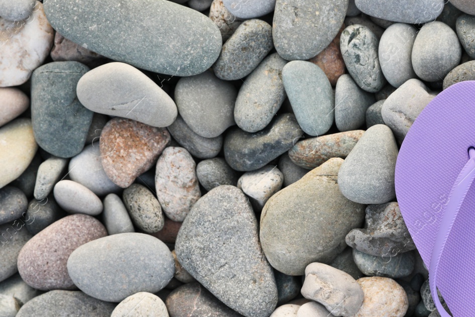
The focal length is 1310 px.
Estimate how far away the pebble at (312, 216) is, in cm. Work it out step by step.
Endpoints: (269, 263), (364, 205)
True size ≈ 7.5 cm
Size in pixels = sqrt((364 - 269)^2 + (263 - 205)^2) = 111 px
Distance from the camera = focal length * true size / size in pixels = 1310 * 7.5 / 111 = 88.5 cm
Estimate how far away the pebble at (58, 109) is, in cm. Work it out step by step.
Endpoints: (59, 61), (64, 158)
True size ≈ 6.5 cm
Size in pixels = sqrt((64 - 59)^2 + (158 - 61)^2) = 97 px
Distance from the camera = focal length * true size / size in pixels = 1310 * 6.5 / 97 = 87.8 cm
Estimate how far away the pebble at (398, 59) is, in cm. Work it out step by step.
Endpoints: (398, 23), (396, 88)
True size ≈ 4.4 cm
Size in pixels = sqrt((398 - 396)^2 + (88 - 23)^2) = 65 px
Distance from the camera = focal length * true size / size in pixels = 1310 * 4.4 / 65 = 88.7 cm
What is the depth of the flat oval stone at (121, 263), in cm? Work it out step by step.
Endpoints: (70, 278), (171, 253)
True size ≈ 7.0 cm
Size in pixels = sqrt((171 - 70)^2 + (278 - 253)^2) = 104 px
Distance from the camera = focal length * true size / size in pixels = 1310 * 7.0 / 104 = 88.2 cm
